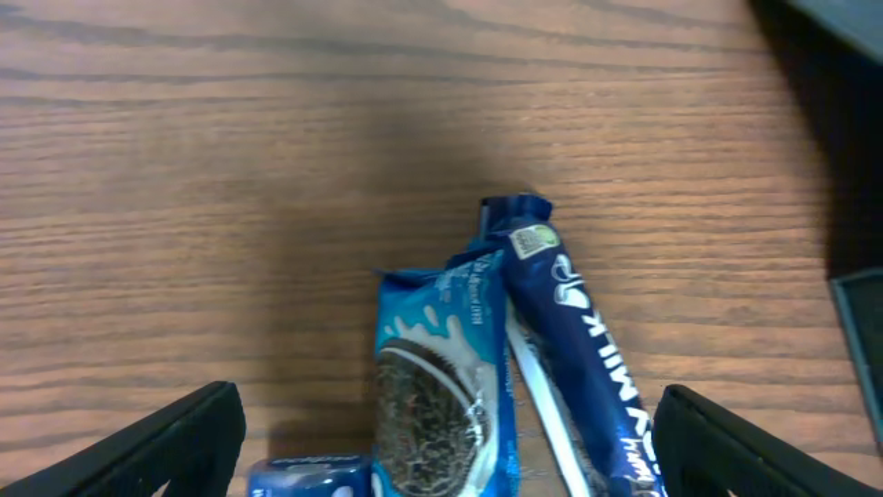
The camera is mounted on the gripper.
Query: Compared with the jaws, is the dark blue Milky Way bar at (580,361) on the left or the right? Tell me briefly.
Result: The dark blue Milky Way bar at (580,361)? right.
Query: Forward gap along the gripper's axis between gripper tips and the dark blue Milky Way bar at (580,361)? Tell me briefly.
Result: 4.7 cm in the pointing direction.
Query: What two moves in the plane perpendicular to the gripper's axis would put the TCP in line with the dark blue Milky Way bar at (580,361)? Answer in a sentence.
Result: Shift 4.6 cm right and 2.7 cm down.
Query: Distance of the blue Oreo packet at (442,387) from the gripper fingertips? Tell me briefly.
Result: About 3.7 cm.
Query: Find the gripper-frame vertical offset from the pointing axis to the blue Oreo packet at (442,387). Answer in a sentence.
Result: You'd move 2.2 cm down.
